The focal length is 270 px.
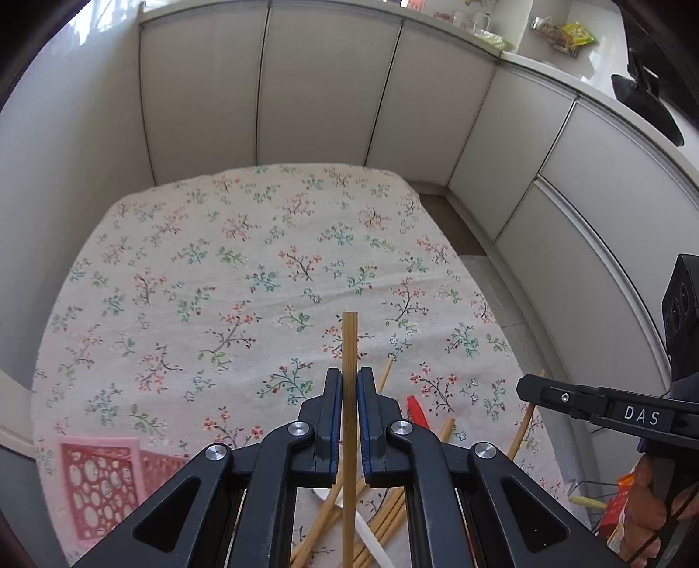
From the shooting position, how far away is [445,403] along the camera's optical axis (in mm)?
255

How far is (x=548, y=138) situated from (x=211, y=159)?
1.11m

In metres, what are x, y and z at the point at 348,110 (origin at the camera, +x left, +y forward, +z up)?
(0.009, 0.727, 0.655)

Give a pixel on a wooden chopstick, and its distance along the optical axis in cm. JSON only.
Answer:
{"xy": [350, 345], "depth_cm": 12.5}

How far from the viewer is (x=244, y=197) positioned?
0.38m

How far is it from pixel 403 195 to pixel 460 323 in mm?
272

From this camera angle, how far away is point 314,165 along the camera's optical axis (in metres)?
0.45

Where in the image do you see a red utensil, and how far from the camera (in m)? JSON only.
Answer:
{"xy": [417, 410], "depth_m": 0.239}

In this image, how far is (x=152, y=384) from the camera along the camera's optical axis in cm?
20.3

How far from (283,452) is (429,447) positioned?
0.140ft

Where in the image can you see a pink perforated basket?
(100, 485)

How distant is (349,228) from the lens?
383mm

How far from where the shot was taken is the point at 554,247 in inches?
24.46

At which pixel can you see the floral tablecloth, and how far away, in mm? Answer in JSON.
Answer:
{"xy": [245, 271], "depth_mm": 307}

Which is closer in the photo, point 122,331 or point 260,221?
point 122,331

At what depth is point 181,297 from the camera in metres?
0.27

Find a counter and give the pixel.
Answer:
(545,69)

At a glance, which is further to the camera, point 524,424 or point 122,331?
point 122,331

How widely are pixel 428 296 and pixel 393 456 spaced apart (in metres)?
0.28

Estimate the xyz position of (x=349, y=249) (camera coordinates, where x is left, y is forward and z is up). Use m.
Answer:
(0.002, 0.358, 0.078)

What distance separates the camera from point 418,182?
1.05 metres
